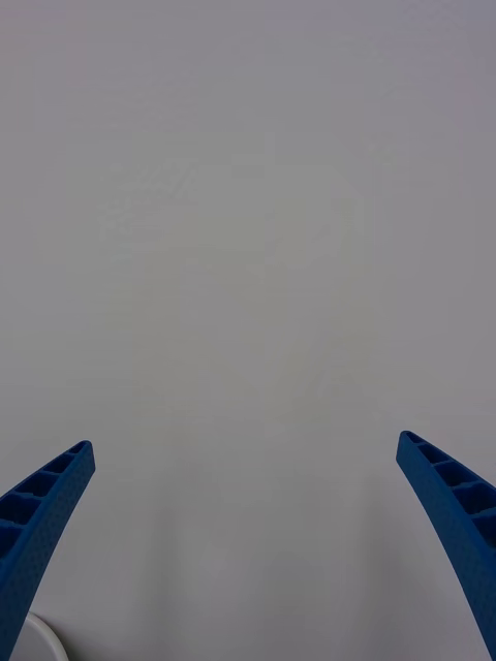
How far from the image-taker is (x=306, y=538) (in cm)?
23.3

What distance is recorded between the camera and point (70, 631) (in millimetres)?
284

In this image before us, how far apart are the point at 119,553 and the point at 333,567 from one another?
135 mm

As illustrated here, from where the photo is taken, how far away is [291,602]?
0.24m

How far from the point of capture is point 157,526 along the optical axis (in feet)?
0.83

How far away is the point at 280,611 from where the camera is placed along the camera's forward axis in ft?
0.78

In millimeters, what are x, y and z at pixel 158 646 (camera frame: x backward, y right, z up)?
(-266, -56, -207)

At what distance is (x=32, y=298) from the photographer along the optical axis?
26.1 cm

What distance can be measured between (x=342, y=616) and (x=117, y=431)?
0.17 m

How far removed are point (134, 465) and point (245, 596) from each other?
0.10 metres

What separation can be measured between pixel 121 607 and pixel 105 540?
0.160ft

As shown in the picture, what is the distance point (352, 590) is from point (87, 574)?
0.17m

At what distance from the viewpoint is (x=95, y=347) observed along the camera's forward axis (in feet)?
0.83

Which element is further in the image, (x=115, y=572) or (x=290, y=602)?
(x=115, y=572)

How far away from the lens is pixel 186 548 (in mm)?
248

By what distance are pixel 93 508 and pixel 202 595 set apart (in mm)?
87

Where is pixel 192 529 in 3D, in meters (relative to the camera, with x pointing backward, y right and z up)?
(-0.248, -0.031, -0.120)

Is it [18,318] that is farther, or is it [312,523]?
[18,318]

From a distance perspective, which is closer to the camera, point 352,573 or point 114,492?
point 352,573

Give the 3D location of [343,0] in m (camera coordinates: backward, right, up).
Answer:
(-0.240, 0.060, 0.200)

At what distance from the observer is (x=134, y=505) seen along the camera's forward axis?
0.840 ft
